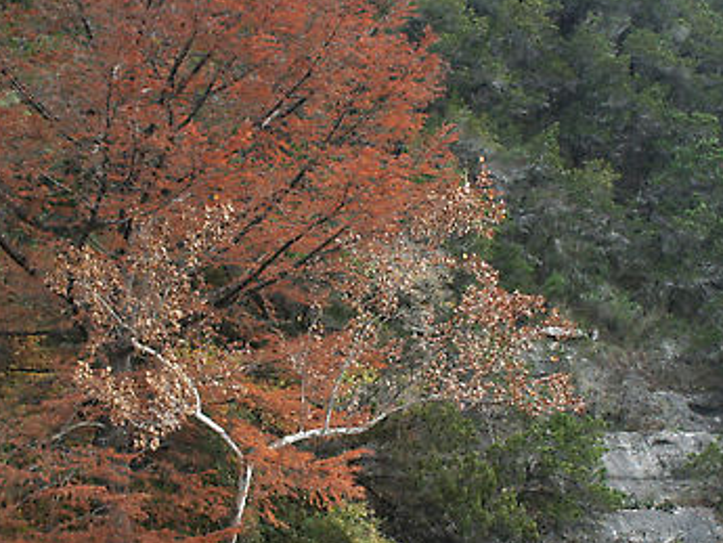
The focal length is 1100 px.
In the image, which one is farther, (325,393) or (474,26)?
(474,26)

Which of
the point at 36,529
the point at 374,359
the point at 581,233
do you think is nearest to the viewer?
the point at 36,529

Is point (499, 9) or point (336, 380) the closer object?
point (336, 380)

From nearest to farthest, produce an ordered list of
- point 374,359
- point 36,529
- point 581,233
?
point 36,529, point 374,359, point 581,233

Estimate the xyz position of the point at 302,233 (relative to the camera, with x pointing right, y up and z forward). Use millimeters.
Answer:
(-1088, 709, 20982)

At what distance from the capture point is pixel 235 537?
20003mm

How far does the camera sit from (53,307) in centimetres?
2078

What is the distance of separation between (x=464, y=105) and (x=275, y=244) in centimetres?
2151

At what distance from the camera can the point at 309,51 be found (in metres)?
21.3

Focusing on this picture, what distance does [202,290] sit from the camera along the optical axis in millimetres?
21613

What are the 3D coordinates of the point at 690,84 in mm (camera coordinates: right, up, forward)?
(14372, 8134, 47514)

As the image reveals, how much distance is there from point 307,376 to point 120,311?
3.72m

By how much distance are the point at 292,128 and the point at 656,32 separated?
110ft

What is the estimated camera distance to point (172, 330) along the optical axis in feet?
63.8

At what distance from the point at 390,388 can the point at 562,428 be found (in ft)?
18.2

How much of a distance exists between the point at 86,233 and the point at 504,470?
10.9 meters

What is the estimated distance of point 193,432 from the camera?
21.4m

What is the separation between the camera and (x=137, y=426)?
18.8 m

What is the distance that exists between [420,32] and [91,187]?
24.5 meters

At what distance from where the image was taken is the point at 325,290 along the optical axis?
74.1 feet

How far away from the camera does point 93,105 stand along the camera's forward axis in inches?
783

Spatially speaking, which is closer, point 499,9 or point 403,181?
point 403,181

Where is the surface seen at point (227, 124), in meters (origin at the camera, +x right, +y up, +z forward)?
(-2.59, 2.86, 21.81)
